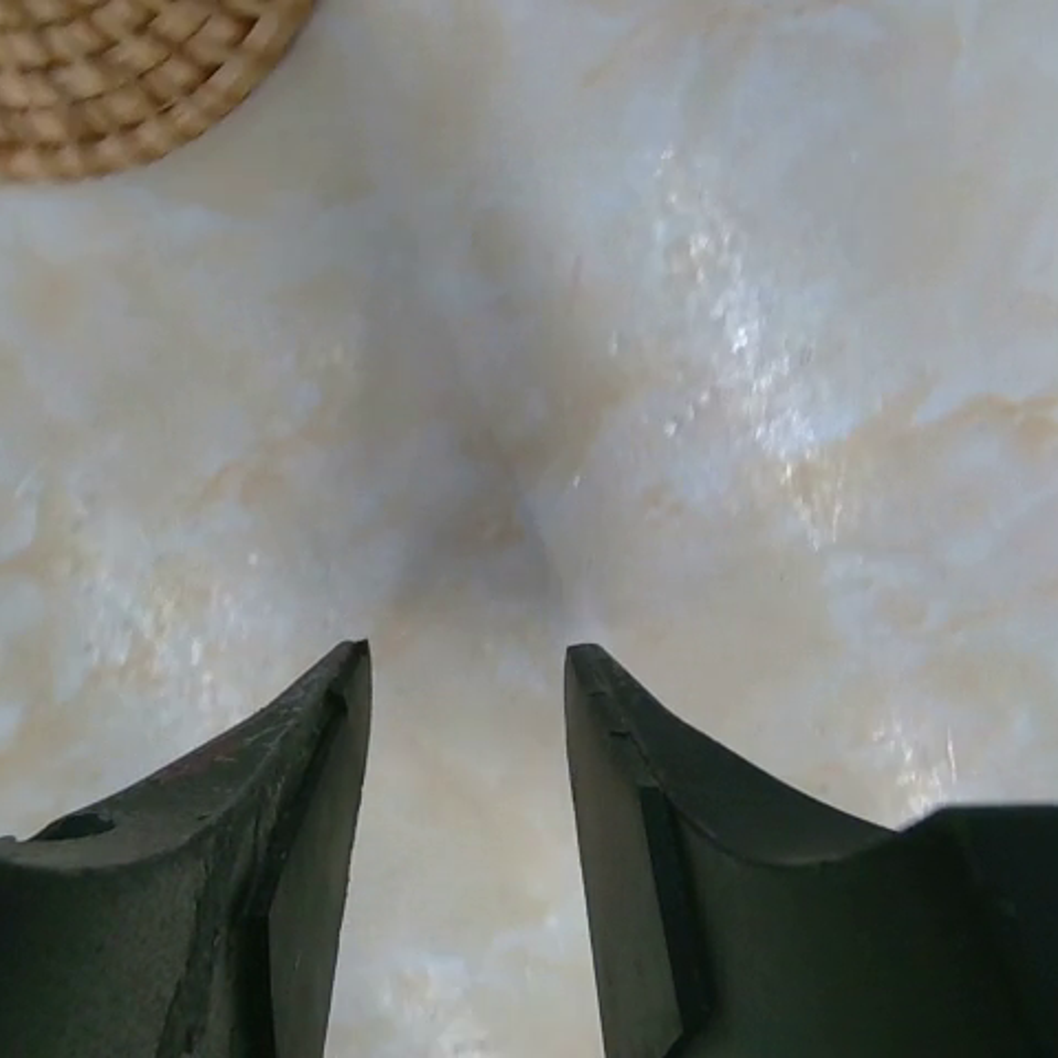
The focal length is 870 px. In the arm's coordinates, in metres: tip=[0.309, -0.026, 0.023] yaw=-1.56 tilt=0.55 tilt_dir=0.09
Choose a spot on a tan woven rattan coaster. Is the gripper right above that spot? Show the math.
Tan woven rattan coaster: pixel (7, 89)
Going straight down, the gripper lands at: (471, 624)
Gap right in the picture ≈ -0.068 m
Gap up in the picture ≈ 0.089 m
Picture right, in the arm's axes = (cos(yaw), sin(yaw)) = (cos(-1.56), sin(-1.56)) = (0.011, -1.000)
Picture up, in the arm's axes = (-sin(yaw), cos(yaw)) = (1.000, 0.011)
Move = gap right × picture right + gap up × picture up = -0.068 × (0.011, -1.000) + 0.089 × (1.000, 0.011) = (0.088, 0.069) m
New position = tip + move = (0.309, -0.026) + (0.088, 0.069) = (0.397, 0.043) m
Distance to move = √(0.088² + 0.069²) = 0.112 m
Lined up (within 0.02 m)? 0.112 ≥ 0.02, so no
